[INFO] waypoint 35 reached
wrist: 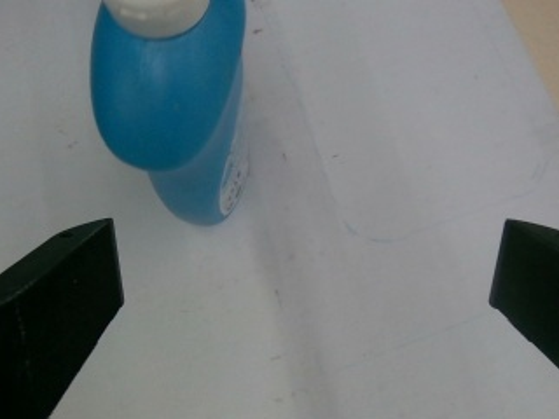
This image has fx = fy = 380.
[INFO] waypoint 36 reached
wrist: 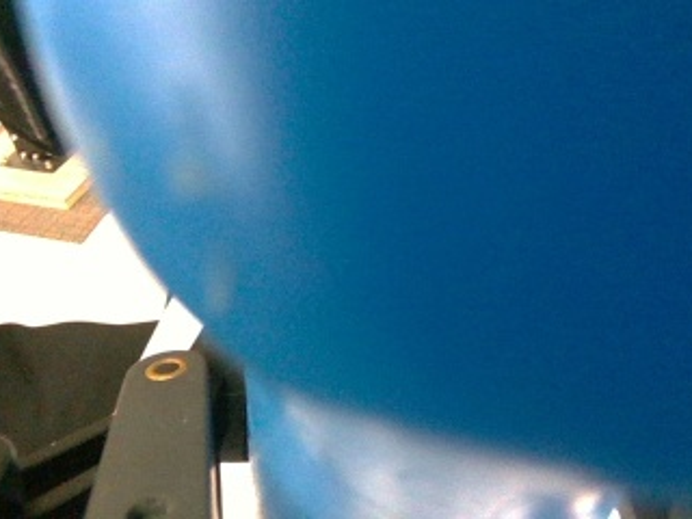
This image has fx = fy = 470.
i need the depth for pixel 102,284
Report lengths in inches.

42.2 inches

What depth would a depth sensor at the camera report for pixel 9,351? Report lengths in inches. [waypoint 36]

12.5 inches

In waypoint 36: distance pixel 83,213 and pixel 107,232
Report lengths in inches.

4.5 inches

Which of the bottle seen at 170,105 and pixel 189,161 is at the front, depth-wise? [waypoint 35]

the bottle seen at 170,105

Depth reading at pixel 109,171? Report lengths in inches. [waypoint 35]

11.2 inches

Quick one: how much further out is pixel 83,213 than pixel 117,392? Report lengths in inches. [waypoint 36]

37.0 inches

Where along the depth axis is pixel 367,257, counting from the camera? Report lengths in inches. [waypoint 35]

11.1 inches

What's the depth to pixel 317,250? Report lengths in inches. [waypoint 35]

11.1 inches

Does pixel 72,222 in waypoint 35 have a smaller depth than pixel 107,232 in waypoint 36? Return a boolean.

true

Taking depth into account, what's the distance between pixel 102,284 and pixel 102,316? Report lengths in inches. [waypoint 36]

3.9 inches

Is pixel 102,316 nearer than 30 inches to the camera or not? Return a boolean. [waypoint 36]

false

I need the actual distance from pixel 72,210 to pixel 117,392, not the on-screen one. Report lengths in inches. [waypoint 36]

44.3 inches

